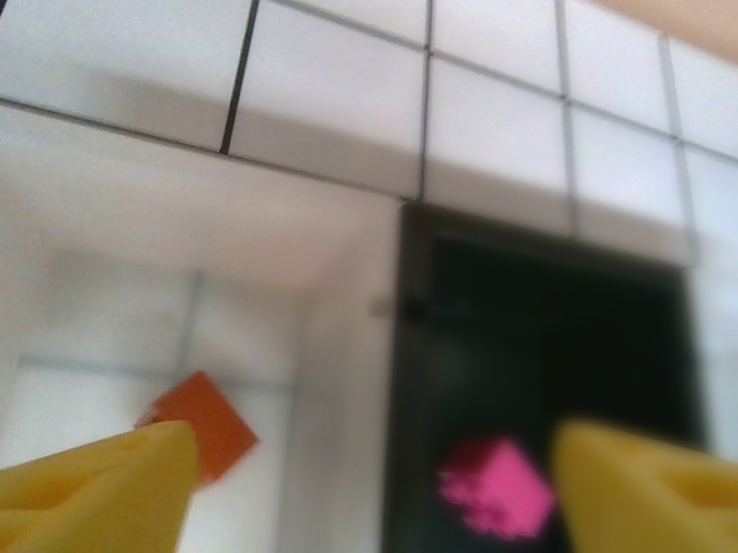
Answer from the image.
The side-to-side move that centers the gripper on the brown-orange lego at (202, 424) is 5.2 centimetres to the left.
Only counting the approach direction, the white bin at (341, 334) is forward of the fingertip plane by 5.0 centimetres.
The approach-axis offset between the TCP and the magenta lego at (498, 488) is 5.0 centimetres.
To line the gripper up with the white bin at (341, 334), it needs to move 1.0 centimetres to the left.
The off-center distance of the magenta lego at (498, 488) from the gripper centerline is 4.8 centimetres to the right.
